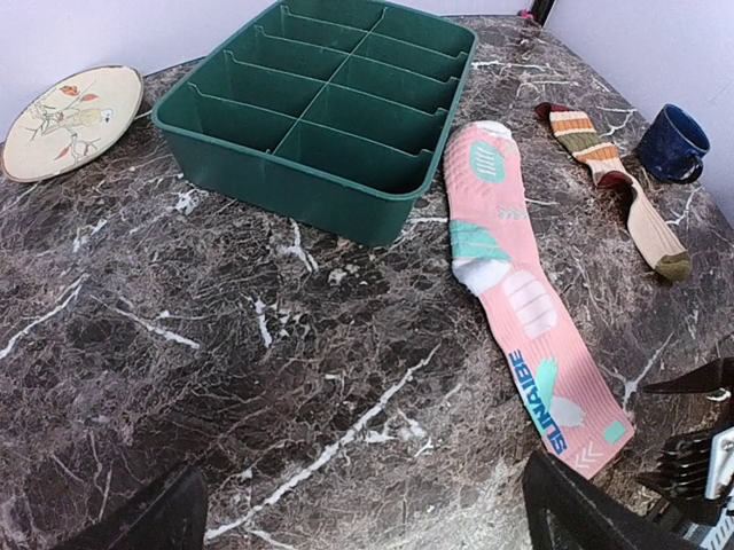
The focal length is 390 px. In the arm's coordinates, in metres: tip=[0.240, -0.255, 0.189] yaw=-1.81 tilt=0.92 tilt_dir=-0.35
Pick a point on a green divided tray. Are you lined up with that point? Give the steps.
Green divided tray: pixel (314, 119)
Going straight down, the gripper lands at: (330, 476)
Error right in the picture ≈ -0.023 m
Error up in the picture ≈ 0.286 m
Picture right, in the arm's axes = (cos(yaw), sin(yaw)) = (cos(-1.81), sin(-1.81)) = (-0.237, -0.972)
Picture up, in the arm's axes = (-sin(yaw), cos(yaw)) = (0.972, -0.237)
Move = error right · picture right + error up · picture up = -0.023 · (-0.237, -0.972) + 0.286 · (0.972, -0.237) = (0.283, -0.045) m
New position = tip + move = (0.240, -0.255) + (0.283, -0.045) = (0.523, -0.300) m
Length of the move = √(0.283² + (-0.045)²) = 0.287 m
Lined up (within 0.02 m)? 0.287 ≥ 0.02, so no
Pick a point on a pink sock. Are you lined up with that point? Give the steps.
Pink sock: pixel (582, 424)
Going straight down, the gripper lands at: (330, 476)
Error right in the picture ≈ 0.205 m
Error up in the picture ≈ 0.024 m
Picture right, in the arm's axes = (cos(yaw), sin(yaw)) = (cos(-1.81), sin(-1.81)) = (-0.237, -0.972)
Picture up, in the arm's axes = (-sin(yaw), cos(yaw)) = (0.972, -0.237)
Move = error right · picture right + error up · picture up = 0.205 · (-0.237, -0.972) + 0.024 · (0.972, -0.237) = (-0.025, -0.205) m
New position = tip + move = (0.240, -0.255) + (-0.025, -0.205) = (0.215, -0.460) m
Length of the move = √((-0.025)² + (-0.205)²) = 0.207 m
Lined up (within 0.02 m)? 0.207 ≥ 0.02, so no
